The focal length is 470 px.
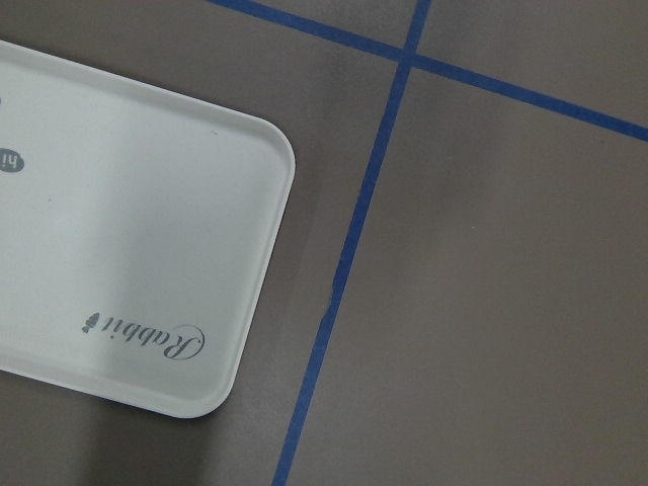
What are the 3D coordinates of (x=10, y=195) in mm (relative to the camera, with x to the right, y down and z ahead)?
(-228, -33, 339)

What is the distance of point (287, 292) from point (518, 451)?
8.61 inches

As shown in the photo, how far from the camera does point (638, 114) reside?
359 millimetres

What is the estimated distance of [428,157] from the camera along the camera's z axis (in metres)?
0.35

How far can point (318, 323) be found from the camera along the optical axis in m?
0.35

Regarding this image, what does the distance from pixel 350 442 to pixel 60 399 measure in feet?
0.72

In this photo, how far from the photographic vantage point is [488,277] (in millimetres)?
358

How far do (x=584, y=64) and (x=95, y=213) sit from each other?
15.15 inches

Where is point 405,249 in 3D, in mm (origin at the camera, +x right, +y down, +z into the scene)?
(62, 6, 355)

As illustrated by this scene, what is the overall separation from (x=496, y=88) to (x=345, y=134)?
0.12 meters

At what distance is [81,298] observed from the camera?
13.50 inches

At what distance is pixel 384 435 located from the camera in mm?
358

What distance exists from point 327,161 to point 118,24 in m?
0.18

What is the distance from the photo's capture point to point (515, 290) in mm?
359

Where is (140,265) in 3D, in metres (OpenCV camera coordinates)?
(-0.136, 0.018, 0.344)

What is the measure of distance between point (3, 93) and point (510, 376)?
43.3 cm

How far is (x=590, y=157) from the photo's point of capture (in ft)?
1.18

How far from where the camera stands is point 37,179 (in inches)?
13.38
